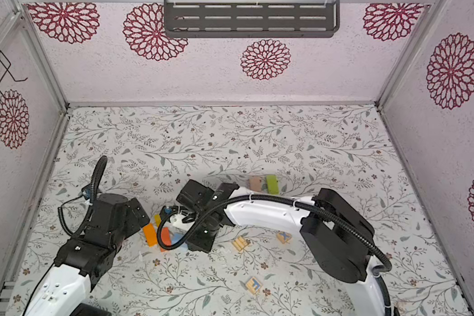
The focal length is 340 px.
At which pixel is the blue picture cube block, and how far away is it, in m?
(253, 285), 0.825 m
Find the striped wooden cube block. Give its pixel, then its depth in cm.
(238, 243), 89.3 cm
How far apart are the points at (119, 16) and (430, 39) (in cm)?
94.9
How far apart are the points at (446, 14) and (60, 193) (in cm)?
123.7
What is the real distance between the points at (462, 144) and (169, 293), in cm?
86.1
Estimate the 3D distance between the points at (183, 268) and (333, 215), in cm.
45.2
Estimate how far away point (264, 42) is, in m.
1.102
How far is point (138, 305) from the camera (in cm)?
81.1
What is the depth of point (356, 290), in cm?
57.4
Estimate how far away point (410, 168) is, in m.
1.123
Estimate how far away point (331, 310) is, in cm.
80.2
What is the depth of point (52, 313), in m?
0.488
